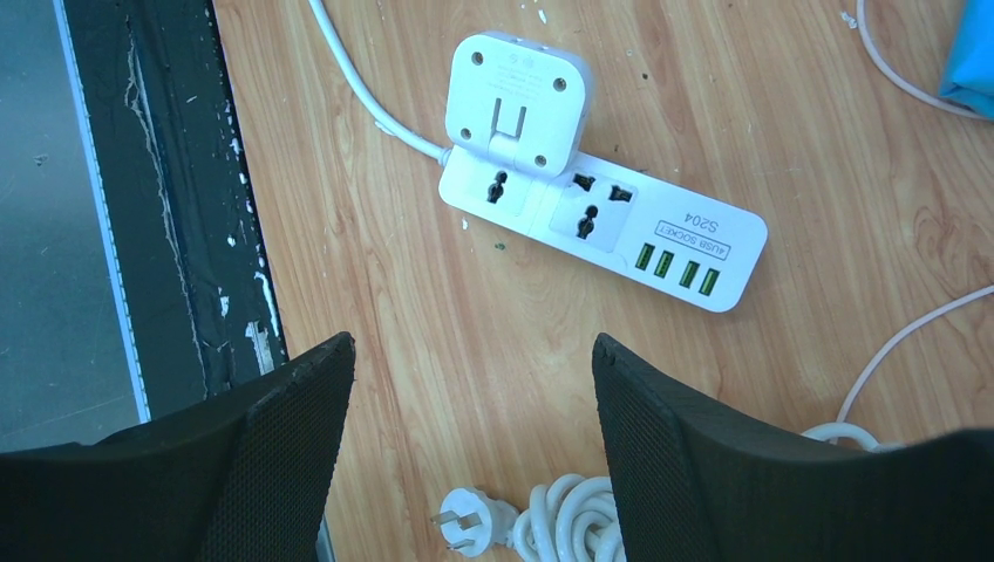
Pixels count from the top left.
Question: Is the separation between the white power strip located at 678,240 and the tool tip below 0.21 m? Reply YES or NO.
Answer: YES

Question: Tell me if the tool tip is pointed at the white plug located at 523,82 with no more than 0.013 m of miss. Reply YES or NO.
Answer: NO

Question: how far ahead of the gripper tips is the white plug located at 523,82 along its axis
Answer: 0.127 m

